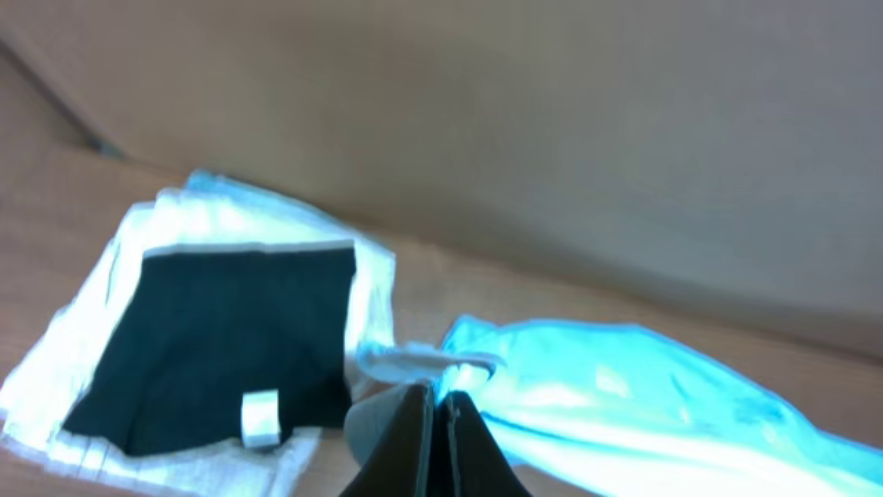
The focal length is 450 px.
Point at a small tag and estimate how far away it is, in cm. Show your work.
Pixel: (262, 428)
Opposite edges: (260, 391), (260, 446)
Size in pixels = 446 - 391 = 55 px
True size ≈ 4.1 cm
Depth = focal length × true size / size in pixels = 450 × 4.1 / 55 = 33.5 cm
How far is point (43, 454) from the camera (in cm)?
33.9
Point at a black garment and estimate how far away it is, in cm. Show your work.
Pixel: (228, 332)
Opposite edges: (207, 252), (212, 443)
Size in pixels = √((212 - 207)² + (443 - 252)²) = 191 px
True size ≈ 15.5 cm
Depth = focal length × true size / size in pixels = 450 × 15.5 / 191 = 36.5 cm
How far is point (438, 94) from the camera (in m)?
0.33
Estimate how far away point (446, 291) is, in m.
0.55
